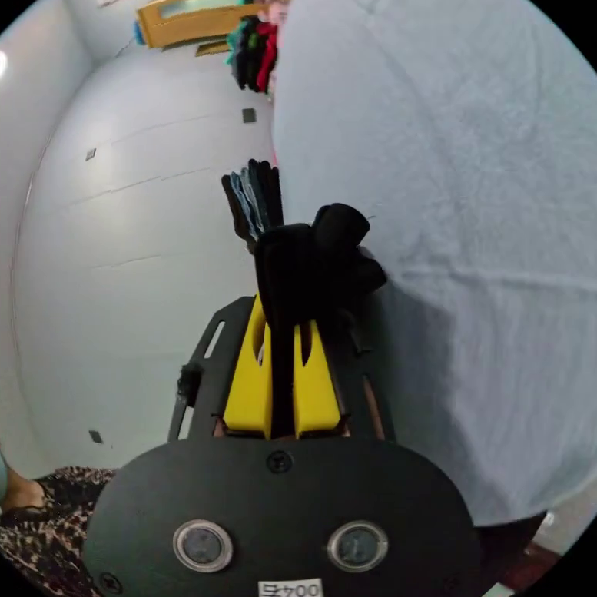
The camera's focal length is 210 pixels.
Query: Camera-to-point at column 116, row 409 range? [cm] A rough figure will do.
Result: Seen from the camera, the point at column 116, row 409 lies at a depth of 108 centimetres.
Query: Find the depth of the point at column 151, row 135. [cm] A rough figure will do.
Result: Along the camera's viewing axis, the point at column 151, row 135 is 122 centimetres out.
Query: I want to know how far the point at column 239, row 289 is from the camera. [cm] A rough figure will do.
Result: The photo places the point at column 239, row 289 at a depth of 132 centimetres.
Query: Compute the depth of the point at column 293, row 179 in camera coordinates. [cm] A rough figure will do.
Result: Measured from the camera, the point at column 293, row 179 is 65 centimetres away.
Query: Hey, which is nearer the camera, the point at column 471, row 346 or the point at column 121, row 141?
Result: Of the point at column 471, row 346 and the point at column 121, row 141, the camera is closer to the point at column 471, row 346.
